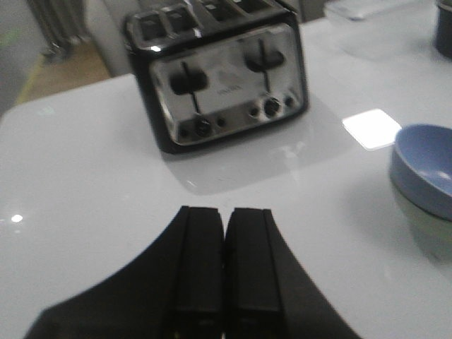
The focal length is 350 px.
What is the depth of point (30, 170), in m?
0.615
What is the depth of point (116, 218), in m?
0.480
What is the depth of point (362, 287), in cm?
34.2
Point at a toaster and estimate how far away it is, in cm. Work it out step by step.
Position in the image: (217, 63)
Opposite edges: (139, 87), (298, 34)
Span in the image = √((298 − 139)² + (87 − 34)²) = 168 px
True span ≈ 23.8 cm
Depth = focal length × true span / span in the image = 350 × 23.8 / 168 = 49.6 cm
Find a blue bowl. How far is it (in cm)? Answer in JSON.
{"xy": [421, 162], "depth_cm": 40.5}
